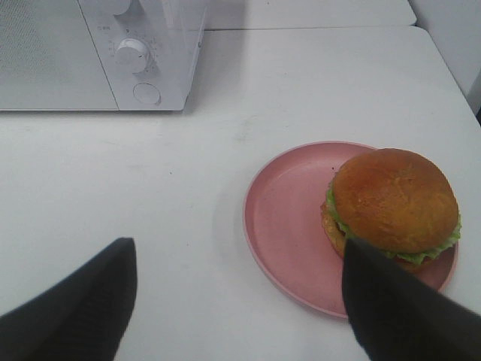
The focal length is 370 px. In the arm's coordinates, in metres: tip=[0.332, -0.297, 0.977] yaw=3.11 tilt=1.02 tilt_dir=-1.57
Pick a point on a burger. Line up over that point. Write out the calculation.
Burger: pixel (395, 203)
Spot straight below the gripper: below the picture
Gap right in the picture ≈ 0.122 m
Gap up in the picture ≈ 0.114 m
Picture right, in the arm's axes = (cos(yaw), sin(yaw)) = (cos(3.11), sin(3.11)) = (-1.000, 0.032)
Picture up, in the arm's axes = (-sin(yaw), cos(yaw)) = (-0.032, -1.000)
Move = gap right × picture right + gap up × picture up = 0.122 × (-1.000, 0.032) + 0.114 × (-0.032, -1.000) = (-0.126, -0.110) m
Target = tip + move = (0.332, -0.297) + (-0.126, -0.110) = (0.206, -0.407) m
Distance to move = √((-0.126)² + (-0.110)²) = 0.167 m
Lined up before moving (within 0.02 m)? 0.167 ≥ 0.02, so no
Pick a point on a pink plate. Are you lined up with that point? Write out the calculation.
Pink plate: pixel (289, 226)
Spot straight below the gripper: below the picture
Gap right in the picture ≈ 0.045 m
Gap up in the picture ≈ 0.148 m
Picture right, in the arm's axes = (cos(yaw), sin(yaw)) = (cos(3.11), sin(3.11)) = (-1.000, 0.032)
Picture up, in the arm's axes = (-sin(yaw), cos(yaw)) = (-0.032, -1.000)
Move = gap right × picture right + gap up × picture up = 0.045 × (-1.000, 0.032) + 0.148 × (-0.032, -1.000) = (-0.050, -0.147) m
Target = tip + move = (0.332, -0.297) + (-0.050, -0.147) = (0.282, -0.444) m
Distance to move = √((-0.050)² + (-0.147)²) = 0.155 m
Lined up (within 0.02 m)? 0.155 ≥ 0.02, so no
